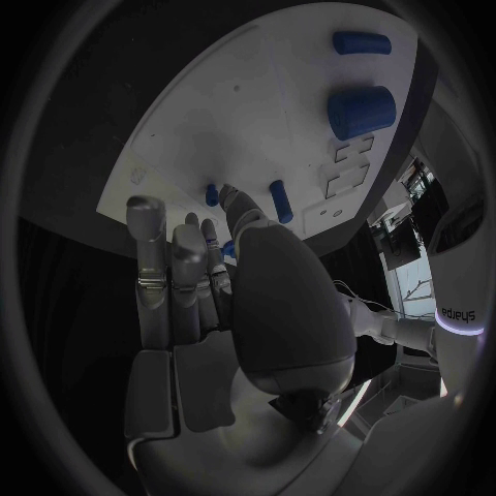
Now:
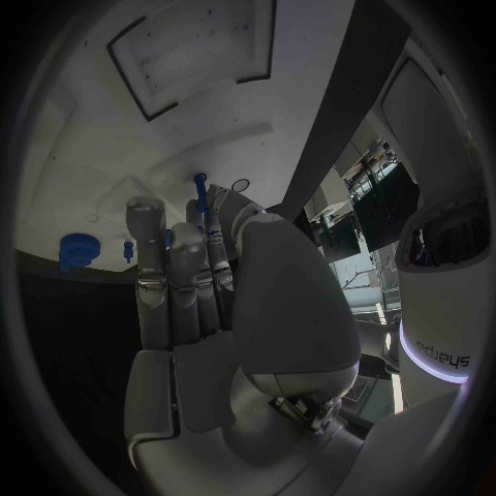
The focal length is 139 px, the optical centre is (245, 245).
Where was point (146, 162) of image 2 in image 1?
[305, 206]
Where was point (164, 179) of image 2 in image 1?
[309, 213]
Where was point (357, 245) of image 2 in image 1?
[417, 249]
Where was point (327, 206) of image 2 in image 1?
[386, 209]
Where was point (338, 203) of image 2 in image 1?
[397, 205]
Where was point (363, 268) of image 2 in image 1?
[425, 277]
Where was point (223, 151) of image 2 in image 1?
[336, 201]
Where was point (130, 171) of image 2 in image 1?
[297, 209]
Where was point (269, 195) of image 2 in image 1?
[347, 215]
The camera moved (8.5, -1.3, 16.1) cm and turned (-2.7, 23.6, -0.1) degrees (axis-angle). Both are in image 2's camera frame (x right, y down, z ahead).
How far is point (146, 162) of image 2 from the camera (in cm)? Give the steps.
Match in image 1: (305, 206)
Lens distortion: too large to triangulate
Depth by eye: about 8.7 cm
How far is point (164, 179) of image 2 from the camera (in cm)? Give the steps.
Match in image 1: (309, 213)
Lens distortion: too large to triangulate
Depth by eye: about 10.7 cm
